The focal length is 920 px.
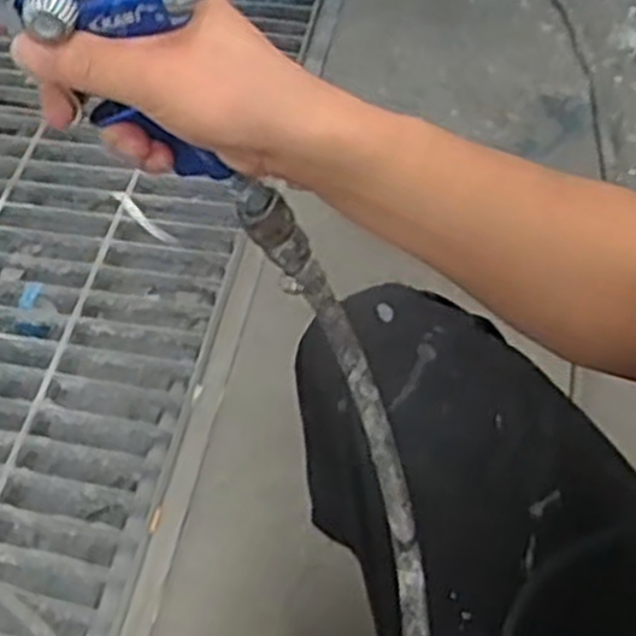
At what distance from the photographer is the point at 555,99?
1.379 meters

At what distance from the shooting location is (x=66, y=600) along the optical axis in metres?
0.964

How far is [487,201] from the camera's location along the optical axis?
0.425 meters

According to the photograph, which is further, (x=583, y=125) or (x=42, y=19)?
(x=583, y=125)

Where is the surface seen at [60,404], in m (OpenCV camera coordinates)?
(-0.310, 0.102, 1.101)

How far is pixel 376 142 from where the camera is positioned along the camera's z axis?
40.3 cm

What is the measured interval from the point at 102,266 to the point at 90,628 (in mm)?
486

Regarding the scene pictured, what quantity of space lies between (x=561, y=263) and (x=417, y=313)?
0.236 m

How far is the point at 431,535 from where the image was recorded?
0.613m

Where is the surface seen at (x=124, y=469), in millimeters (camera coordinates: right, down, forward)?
(-223, 172, 1063)

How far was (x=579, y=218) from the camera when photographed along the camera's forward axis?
17.26 inches

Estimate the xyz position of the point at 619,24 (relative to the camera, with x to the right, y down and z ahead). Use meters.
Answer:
(0.484, -0.474, 1.477)

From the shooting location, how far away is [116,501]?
1.039 metres

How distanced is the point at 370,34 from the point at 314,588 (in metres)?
0.844

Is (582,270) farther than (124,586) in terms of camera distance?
No

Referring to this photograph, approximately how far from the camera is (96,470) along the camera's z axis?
106.2 centimetres

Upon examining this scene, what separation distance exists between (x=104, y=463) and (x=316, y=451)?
437mm

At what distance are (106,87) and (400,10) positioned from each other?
3.992 ft

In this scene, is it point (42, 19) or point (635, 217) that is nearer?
point (42, 19)

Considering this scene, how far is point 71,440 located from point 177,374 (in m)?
0.147

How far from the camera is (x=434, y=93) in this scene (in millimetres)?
1382

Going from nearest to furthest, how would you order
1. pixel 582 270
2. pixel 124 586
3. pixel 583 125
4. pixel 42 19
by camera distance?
pixel 42 19
pixel 582 270
pixel 124 586
pixel 583 125

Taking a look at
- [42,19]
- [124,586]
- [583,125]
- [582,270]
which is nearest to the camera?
[42,19]
